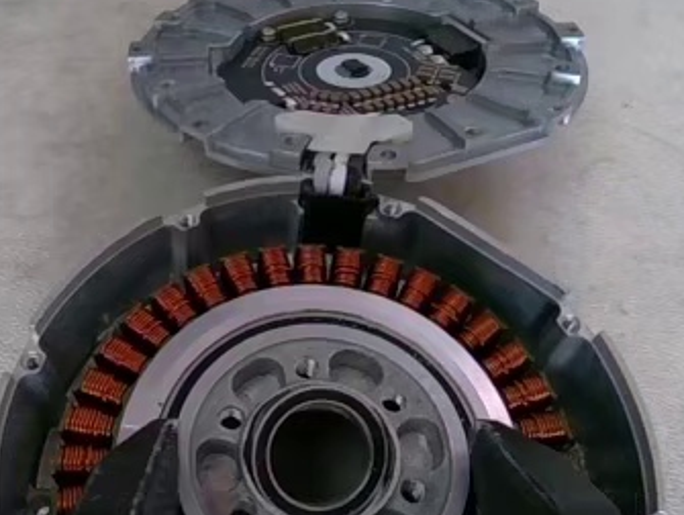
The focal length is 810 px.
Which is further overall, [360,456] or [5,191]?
[5,191]

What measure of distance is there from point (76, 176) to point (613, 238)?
109mm

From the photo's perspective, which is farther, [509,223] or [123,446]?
[509,223]

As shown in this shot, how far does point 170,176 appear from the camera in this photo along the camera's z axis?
6.56 inches

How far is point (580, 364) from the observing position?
11.4 centimetres

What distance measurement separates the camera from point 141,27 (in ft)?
0.64

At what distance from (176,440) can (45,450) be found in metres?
0.02

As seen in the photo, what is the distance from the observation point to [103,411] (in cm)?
10.1

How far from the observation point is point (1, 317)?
141mm

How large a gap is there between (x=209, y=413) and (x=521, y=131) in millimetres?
77

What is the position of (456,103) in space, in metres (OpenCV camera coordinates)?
(0.021, -0.028, 0.155)

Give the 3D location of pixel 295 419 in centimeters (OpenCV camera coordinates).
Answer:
(-0.6, 2.1, 10.2)

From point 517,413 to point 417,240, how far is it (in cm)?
3.1

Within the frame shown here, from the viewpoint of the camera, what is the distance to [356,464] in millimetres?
101

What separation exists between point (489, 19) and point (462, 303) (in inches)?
3.48

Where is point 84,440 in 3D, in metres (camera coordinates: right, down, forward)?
(-0.033, 0.023, 0.100)

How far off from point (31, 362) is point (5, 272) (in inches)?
1.87

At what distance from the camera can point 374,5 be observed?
0.605 feet

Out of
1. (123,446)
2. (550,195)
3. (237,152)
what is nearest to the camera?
(123,446)

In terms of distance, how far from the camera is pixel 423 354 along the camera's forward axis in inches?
4.21

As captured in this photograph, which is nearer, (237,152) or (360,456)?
(360,456)

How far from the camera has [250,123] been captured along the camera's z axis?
14.3 centimetres

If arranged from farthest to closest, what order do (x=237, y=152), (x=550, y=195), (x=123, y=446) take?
(x=550, y=195) > (x=237, y=152) > (x=123, y=446)
